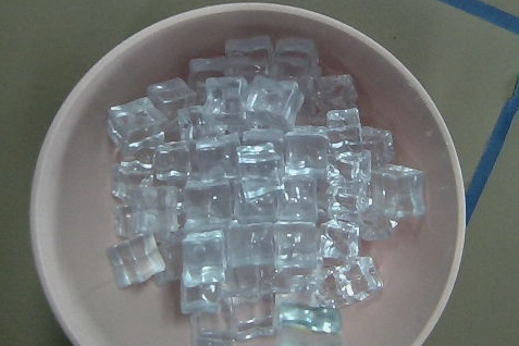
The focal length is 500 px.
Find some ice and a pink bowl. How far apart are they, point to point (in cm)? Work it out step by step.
Ice: pixel (136, 260), depth ≈ 28.4 cm
Pink bowl: pixel (131, 329), depth ≈ 27.4 cm
Difference in the image plane ≈ 3.4 cm
Depth difference = 28.4 - 27.4 = 1.0 cm
Total distance = √(difference in the image plane² + depth difference²) = √(3.4² + 1.0²) = 3.5 cm
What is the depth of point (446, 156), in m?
0.238
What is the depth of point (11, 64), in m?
0.320
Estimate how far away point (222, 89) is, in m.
0.265
